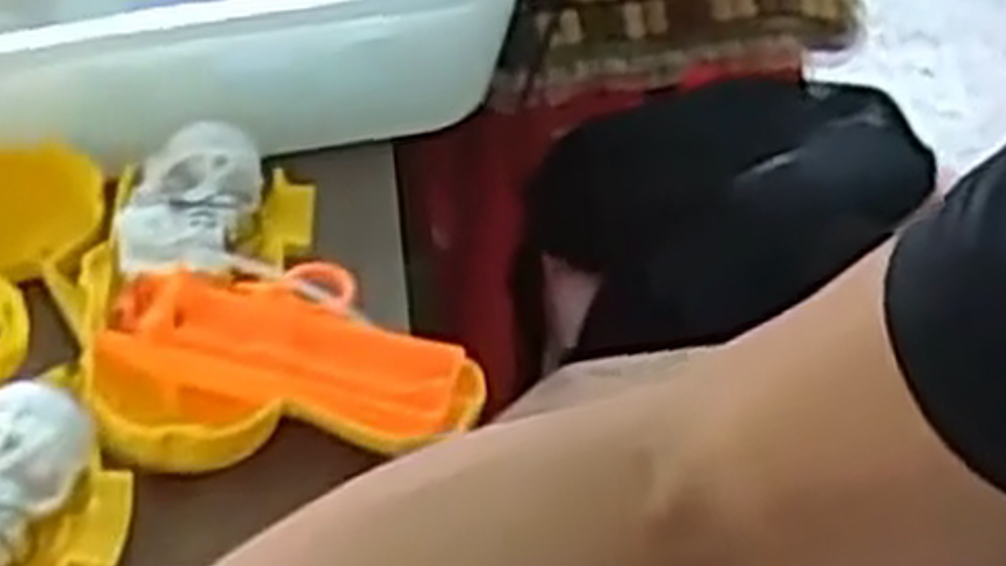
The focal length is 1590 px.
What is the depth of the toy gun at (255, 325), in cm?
53.2
